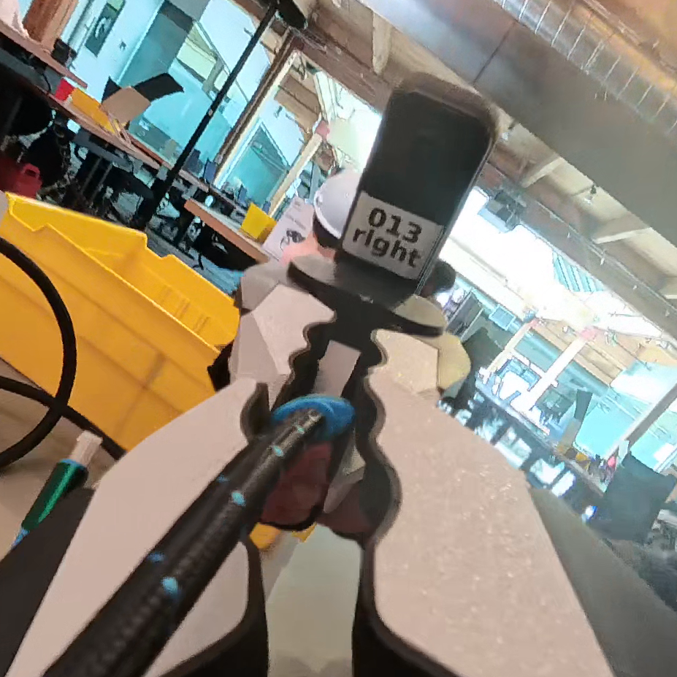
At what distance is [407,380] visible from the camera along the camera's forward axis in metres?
0.19

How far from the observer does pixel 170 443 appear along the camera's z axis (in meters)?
0.10

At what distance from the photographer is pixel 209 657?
6.2cm

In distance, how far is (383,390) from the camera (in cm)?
11.9

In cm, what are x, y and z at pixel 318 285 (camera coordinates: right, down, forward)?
(-0.9, -1.7, 24.1)

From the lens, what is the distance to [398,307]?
248 millimetres

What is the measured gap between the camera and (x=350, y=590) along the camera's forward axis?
1.403 ft

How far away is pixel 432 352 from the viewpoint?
22.4 cm

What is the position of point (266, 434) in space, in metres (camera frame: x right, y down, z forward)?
(-0.014, 0.019, 0.106)

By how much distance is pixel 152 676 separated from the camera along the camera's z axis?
0.193 feet

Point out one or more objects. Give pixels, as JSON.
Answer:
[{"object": "braided black cable", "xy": [98, 656]}]
